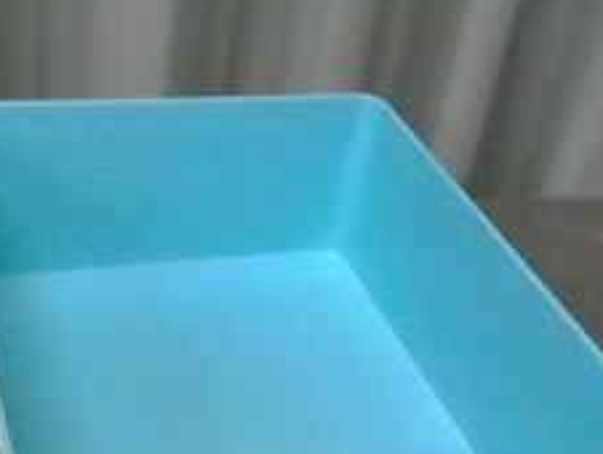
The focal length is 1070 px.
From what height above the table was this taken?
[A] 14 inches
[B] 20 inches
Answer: [A] 14 inches
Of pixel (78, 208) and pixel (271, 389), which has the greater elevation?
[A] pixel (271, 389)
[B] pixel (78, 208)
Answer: [B] pixel (78, 208)
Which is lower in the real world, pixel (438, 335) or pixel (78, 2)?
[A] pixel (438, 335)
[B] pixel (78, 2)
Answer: [A] pixel (438, 335)
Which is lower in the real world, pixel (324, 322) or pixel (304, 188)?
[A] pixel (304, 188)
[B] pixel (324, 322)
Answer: [B] pixel (324, 322)
